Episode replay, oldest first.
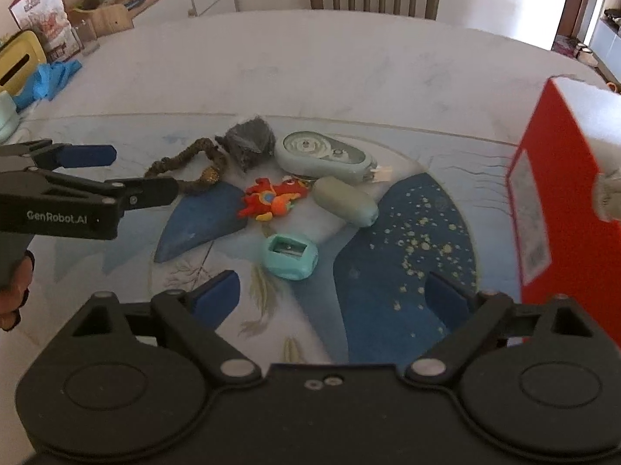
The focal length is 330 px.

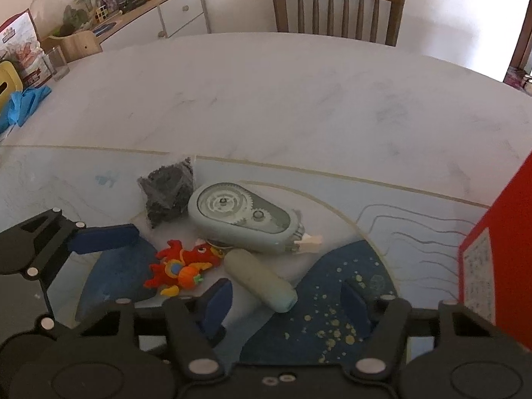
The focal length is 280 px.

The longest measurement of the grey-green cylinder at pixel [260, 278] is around 5cm.
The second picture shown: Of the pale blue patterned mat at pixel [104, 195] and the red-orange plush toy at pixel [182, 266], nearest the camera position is the red-orange plush toy.
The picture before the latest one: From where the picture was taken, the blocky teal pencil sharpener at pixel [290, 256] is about 21cm away.
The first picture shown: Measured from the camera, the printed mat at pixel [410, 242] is 23cm away.
